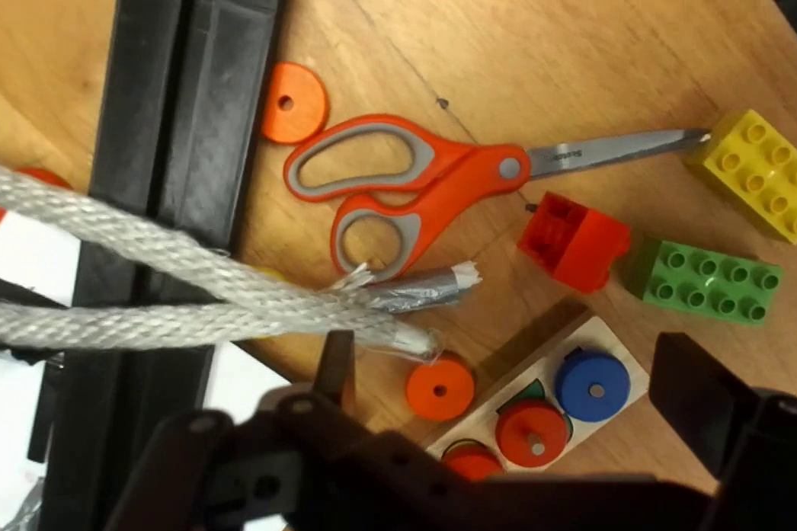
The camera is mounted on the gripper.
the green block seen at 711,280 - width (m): 0.031
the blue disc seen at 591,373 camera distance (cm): 27.8
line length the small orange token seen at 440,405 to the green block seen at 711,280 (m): 0.147
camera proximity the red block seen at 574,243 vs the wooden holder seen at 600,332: red block
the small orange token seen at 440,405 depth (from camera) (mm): 295
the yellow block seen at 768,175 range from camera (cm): 25.7
